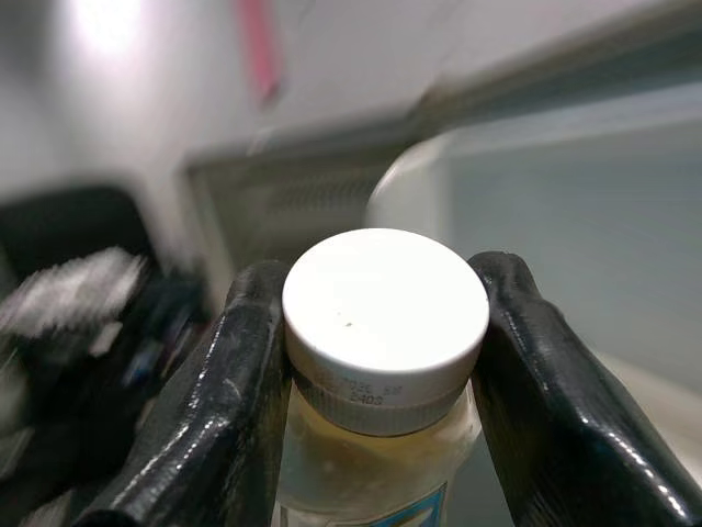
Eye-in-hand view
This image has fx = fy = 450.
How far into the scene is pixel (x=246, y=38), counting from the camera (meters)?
roughly 0.853 m
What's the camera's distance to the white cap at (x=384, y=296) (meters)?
roughly 0.076 m
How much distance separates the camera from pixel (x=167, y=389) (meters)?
roughly 0.063 m
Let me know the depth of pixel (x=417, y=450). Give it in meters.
roughly 0.082 m
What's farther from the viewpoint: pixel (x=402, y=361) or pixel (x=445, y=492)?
pixel (x=445, y=492)
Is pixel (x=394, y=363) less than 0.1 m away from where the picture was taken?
yes
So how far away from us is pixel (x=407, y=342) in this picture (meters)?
roughly 0.069 m
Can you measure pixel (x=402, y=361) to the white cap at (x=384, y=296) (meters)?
roughly 0.013 m
